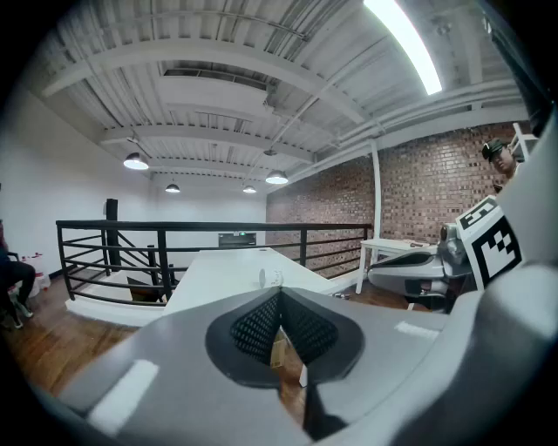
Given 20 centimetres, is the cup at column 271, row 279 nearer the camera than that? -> No
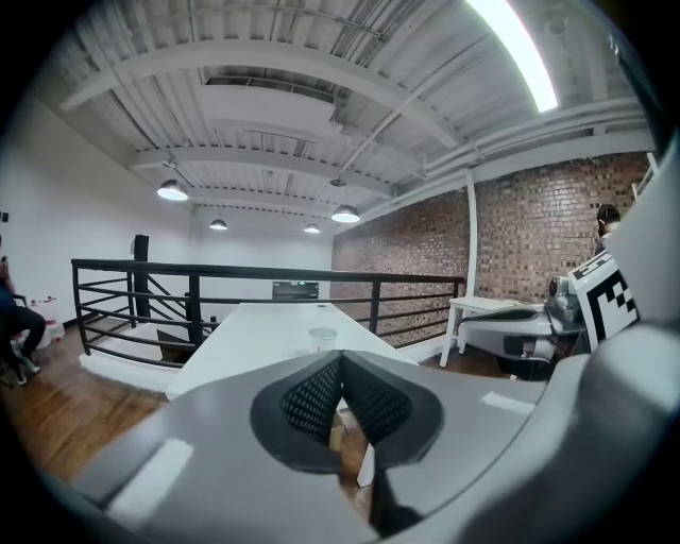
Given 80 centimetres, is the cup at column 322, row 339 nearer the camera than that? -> Yes
